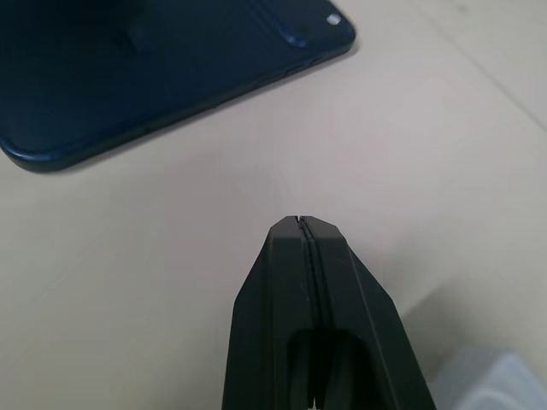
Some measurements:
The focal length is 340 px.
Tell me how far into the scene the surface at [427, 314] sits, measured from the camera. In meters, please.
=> 0.110 meters, roughly.
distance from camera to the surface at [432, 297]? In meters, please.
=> Its depth is about 0.113 meters.
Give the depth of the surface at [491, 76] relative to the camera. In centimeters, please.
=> Roughly 17.8 centimeters from the viewpoint.
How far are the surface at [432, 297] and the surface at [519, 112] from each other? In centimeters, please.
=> Somewhere around 12.3 centimeters.
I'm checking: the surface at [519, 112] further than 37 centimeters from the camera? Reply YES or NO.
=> NO.
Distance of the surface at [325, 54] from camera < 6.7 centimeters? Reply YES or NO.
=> NO.
